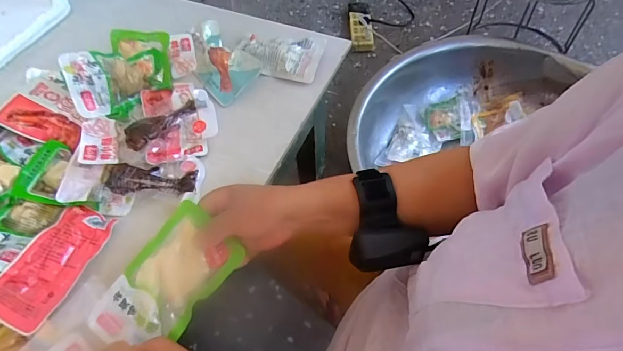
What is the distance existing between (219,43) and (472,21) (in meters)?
1.03

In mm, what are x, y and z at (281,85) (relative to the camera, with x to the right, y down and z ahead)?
(-43, -130, 545)

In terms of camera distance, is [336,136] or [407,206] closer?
[407,206]

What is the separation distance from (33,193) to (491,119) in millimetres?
988

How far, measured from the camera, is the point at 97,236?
16.41 inches

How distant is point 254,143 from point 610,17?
1424 mm

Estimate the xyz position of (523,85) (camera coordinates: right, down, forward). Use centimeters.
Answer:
(55.9, -23.8, 99.9)

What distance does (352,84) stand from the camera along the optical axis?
1173mm

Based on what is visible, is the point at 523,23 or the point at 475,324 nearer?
the point at 475,324

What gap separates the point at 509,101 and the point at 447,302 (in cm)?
93.2

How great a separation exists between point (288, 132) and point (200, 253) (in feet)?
0.68

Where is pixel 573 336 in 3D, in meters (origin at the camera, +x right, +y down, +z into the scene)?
(0.114, 0.070, 0.165)

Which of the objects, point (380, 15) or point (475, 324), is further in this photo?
point (380, 15)

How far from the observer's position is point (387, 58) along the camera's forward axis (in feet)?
4.18

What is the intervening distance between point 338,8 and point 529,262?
1.36m

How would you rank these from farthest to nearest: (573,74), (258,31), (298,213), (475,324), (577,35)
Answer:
(577,35) → (573,74) → (258,31) → (298,213) → (475,324)

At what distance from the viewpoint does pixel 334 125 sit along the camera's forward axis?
1111 mm

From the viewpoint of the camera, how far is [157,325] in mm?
338

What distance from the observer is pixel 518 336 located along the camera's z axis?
0.610ft

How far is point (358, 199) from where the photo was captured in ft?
1.15

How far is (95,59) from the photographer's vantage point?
495 millimetres

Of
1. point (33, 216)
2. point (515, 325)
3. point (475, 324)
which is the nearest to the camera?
point (515, 325)

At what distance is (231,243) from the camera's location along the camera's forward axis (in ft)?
1.17
